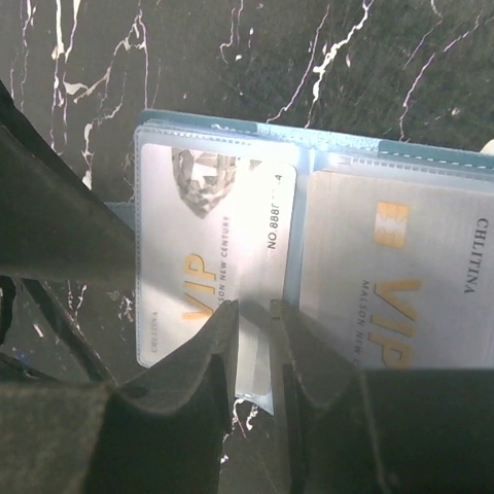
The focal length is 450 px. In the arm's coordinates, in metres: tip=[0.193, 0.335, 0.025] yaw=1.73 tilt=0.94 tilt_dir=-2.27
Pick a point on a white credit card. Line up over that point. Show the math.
White credit card: at (214, 198)
Spot straight below the gripper: (256, 307)
Gap right in the picture ≈ -0.012 m
Gap up in the picture ≈ 0.036 m
Picture right, in the arm's axes = (cos(yaw), sin(yaw)) = (cos(1.73), sin(1.73)) = (-0.159, 0.987)
Picture up, in the arm's axes = (-sin(yaw), cos(yaw)) = (-0.987, -0.159)
Move = gap right × picture right + gap up × picture up = -0.012 × (-0.159, 0.987) + 0.036 × (-0.987, -0.159) = (-0.034, -0.018) m
New position = tip + move = (0.193, 0.335) + (-0.034, -0.018) = (0.159, 0.317) m
Distance to move = √((-0.034)² + (-0.018)²) = 0.038 m
Lined up to begin with (within 0.02 m)? 0.038 ≥ 0.02, so no
